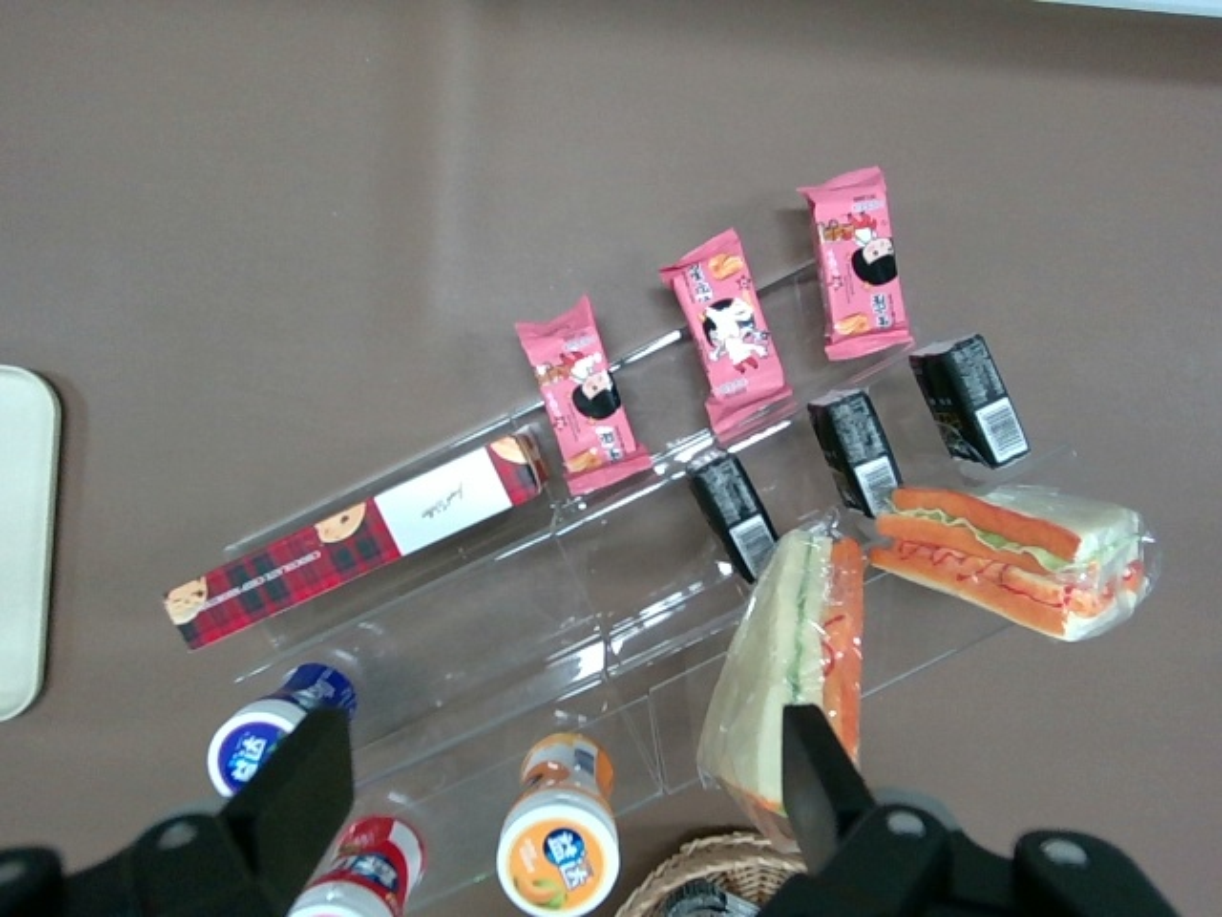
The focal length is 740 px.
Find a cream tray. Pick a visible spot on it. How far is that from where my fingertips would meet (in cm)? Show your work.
Where the fingertips would meet: pixel (573, 712), depth ~ 15.5 cm
Cream tray: pixel (20, 535), depth ~ 54.6 cm
Ahead = object depth - fingertip depth = 54.6 - 15.5 = 39.1 cm
Right of the fingertips ~ -43.9 cm
Down from the fingertips ~ 0.4 cm
Total distance = sqrt(ahead**2 + right**2 + down**2) = sqrt(39.1**2 + (-43.9)**2 + 0.4**2) = 58.8 cm
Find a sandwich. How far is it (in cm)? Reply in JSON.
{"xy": [1012, 554], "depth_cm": 32.5}
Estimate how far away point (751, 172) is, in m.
0.540
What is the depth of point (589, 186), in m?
0.539
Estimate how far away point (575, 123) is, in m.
0.537
